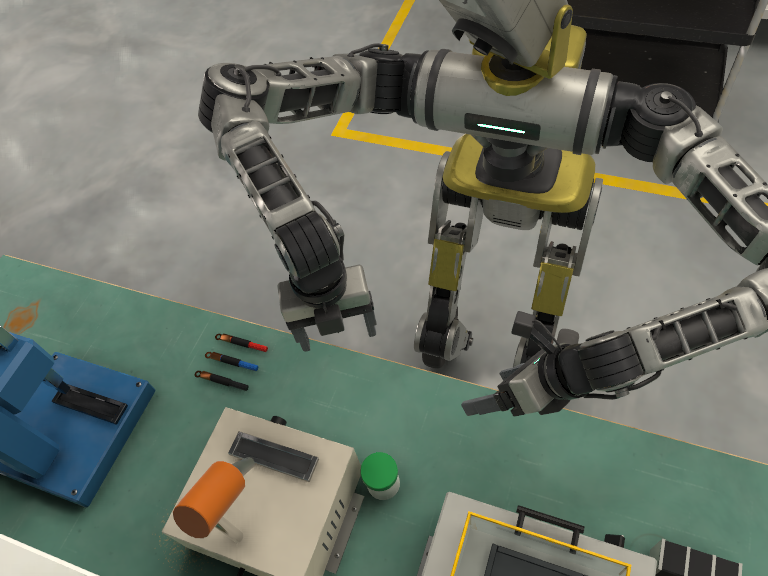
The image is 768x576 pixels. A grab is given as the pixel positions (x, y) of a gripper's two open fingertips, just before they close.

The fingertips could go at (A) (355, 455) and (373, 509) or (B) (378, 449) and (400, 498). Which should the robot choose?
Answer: B

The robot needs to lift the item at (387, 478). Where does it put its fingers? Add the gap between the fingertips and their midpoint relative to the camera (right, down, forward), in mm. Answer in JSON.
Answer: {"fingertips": [[378, 449], [392, 503]], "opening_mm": 88, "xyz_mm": [2, 288, 996]}

